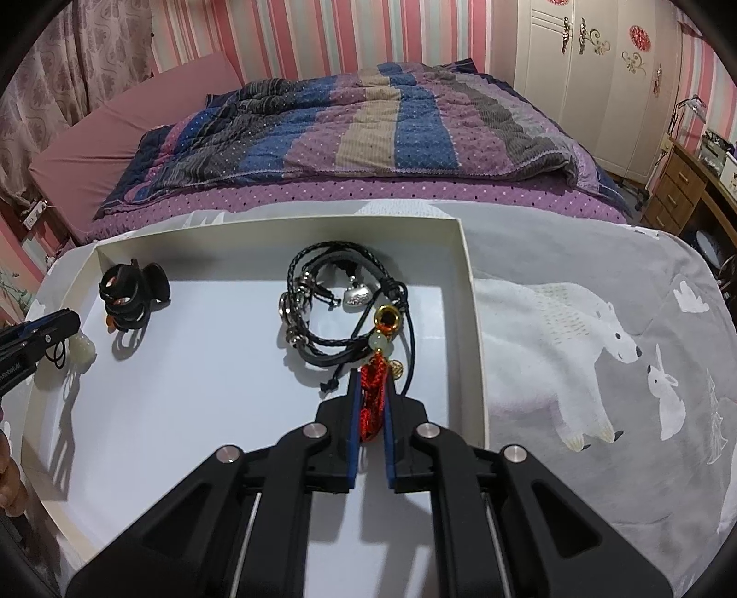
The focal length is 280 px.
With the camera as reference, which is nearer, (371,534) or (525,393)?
(371,534)

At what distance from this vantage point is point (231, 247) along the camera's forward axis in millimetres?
172

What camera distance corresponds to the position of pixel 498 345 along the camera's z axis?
5.43 inches

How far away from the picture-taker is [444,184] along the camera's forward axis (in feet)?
2.181

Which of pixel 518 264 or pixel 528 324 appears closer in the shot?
pixel 528 324

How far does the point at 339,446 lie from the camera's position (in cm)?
7.0

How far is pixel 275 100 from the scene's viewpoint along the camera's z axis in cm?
105.9

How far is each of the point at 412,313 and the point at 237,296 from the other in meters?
0.110

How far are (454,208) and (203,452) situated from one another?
0.232 metres

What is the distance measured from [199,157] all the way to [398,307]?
1150 millimetres

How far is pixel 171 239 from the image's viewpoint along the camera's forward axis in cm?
17.1

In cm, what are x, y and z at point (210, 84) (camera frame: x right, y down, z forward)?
(-126.4, -174.2, 149.1)

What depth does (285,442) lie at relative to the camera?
2.62 inches

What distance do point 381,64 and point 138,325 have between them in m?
2.451

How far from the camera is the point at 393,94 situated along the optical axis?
3.345ft

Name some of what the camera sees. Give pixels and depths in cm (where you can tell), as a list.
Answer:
- red tassel (373, 404): 11.1 cm
- bracelets (330, 312)

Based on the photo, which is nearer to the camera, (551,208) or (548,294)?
(548,294)

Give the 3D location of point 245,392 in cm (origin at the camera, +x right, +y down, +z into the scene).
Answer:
(-6.5, 4.7, 13.4)
